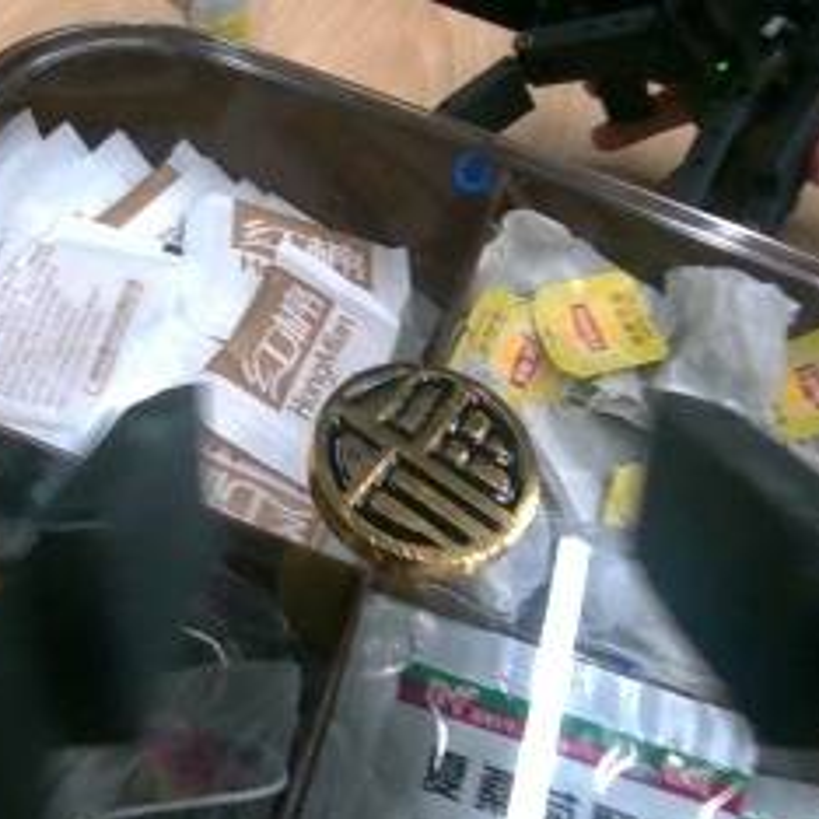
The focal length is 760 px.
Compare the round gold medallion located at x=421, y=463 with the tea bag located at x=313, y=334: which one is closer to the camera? the round gold medallion
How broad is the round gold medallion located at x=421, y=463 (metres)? 0.032 metres
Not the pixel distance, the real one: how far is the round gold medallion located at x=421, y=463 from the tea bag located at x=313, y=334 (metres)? 0.093 metres
